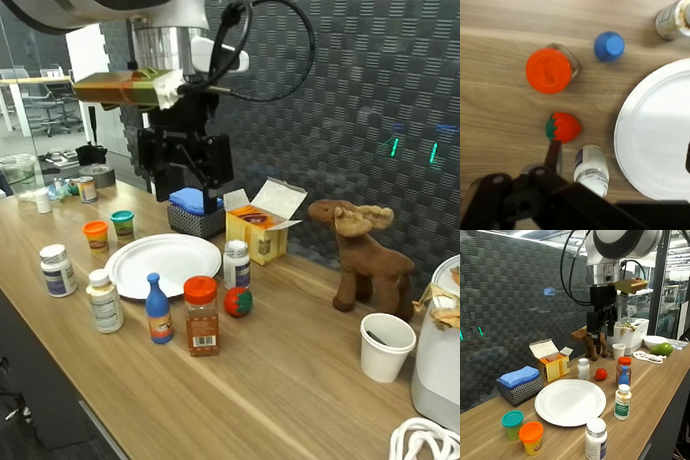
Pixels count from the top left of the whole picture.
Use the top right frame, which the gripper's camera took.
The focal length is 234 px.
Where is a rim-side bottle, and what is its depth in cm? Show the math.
Location: (593, 166)
Endpoints: (574, 168), (608, 172)
Span in pixels = √((608 - 574)² + (172 - 168)²) = 34 px
True span ≈ 4.4 cm
Depth = focal length × true span / span in pixels = 234 × 4.4 / 34 = 30.3 cm
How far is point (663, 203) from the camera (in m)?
0.096
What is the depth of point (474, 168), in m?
0.376
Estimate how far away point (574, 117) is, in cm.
34.6
